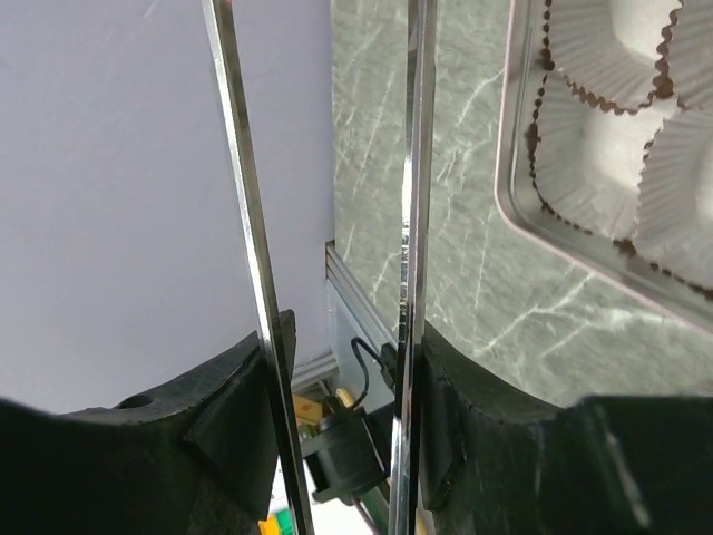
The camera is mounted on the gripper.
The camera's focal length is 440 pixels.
L/R of the thin shiny metal strip near (248, 212) w.r.t. gripper: Left
the thin shiny metal strip near (248, 212) distance to camera: 9.5 cm
